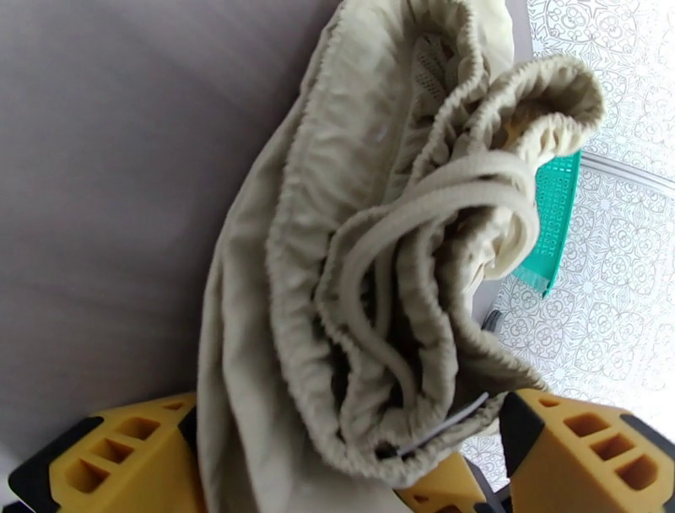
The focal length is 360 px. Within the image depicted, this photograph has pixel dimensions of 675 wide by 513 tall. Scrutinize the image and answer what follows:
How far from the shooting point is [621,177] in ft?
2.183

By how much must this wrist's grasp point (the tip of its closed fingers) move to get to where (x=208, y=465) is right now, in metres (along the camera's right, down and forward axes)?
(-0.035, 0.002, -0.024)

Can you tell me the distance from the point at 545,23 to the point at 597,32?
0.297 feet

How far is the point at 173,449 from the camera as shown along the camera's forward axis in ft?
0.213

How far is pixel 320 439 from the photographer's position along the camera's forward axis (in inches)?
3.05

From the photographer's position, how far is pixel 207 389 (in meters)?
0.069

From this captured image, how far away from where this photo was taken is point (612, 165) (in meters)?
0.662

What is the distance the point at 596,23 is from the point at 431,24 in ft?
1.608

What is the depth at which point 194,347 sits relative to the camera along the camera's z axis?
0.296ft

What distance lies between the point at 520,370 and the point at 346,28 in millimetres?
107

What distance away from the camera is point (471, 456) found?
0.716 metres

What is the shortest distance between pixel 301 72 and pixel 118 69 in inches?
2.25

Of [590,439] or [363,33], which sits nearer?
[590,439]

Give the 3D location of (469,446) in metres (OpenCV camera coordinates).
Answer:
(0.293, 0.476, 0.725)

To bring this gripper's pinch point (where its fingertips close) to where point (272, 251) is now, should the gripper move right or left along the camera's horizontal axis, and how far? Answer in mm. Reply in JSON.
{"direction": "left", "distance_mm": 19}

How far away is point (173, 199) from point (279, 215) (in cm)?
2.6

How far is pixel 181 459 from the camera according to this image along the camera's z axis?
68 mm

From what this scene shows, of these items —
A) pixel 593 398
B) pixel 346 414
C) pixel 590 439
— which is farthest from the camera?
pixel 593 398

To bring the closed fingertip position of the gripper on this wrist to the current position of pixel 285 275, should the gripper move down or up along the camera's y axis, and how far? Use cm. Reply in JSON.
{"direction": "up", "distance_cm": 4.3}

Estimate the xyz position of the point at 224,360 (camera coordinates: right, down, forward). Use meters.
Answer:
(-0.026, 0.023, 0.069)

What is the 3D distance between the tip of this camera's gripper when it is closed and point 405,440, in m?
0.014

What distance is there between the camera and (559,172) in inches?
22.05

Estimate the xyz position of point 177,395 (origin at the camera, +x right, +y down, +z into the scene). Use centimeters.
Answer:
(-4.7, 4.0, 8.3)

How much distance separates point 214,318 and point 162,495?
0.153 feet

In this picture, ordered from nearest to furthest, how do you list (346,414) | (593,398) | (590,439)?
(590,439) → (346,414) → (593,398)

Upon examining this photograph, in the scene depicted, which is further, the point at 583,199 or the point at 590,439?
the point at 583,199
